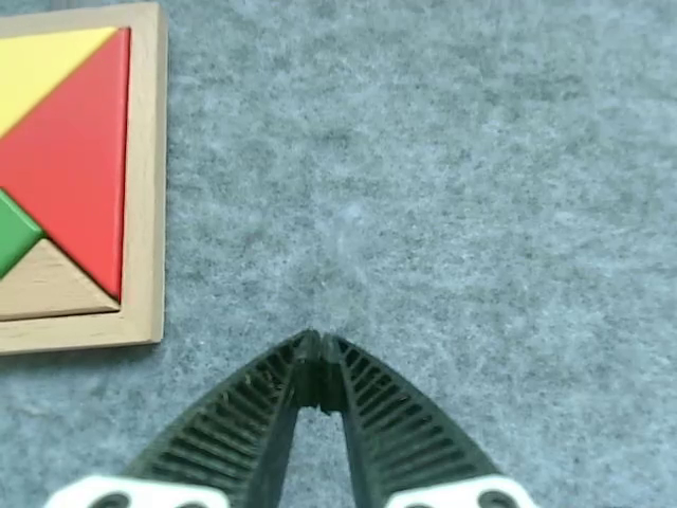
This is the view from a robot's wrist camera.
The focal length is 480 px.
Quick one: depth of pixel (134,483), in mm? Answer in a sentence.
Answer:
Pixel (134,483) appears at a camera distance of 76 millimeters.
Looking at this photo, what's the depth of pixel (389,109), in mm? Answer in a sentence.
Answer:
Pixel (389,109) is at a depth of 167 millimeters.
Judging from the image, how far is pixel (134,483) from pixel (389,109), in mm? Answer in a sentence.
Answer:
The straight-line distance between pixel (134,483) and pixel (389,109) is 135 millimeters.
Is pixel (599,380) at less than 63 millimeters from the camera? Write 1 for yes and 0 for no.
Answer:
0
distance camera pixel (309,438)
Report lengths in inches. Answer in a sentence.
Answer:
The z-distance from the camera to pixel (309,438) is 5.5 inches.
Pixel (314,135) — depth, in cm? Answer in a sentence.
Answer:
Seen from the camera, pixel (314,135) lies at a depth of 16.5 centimeters.
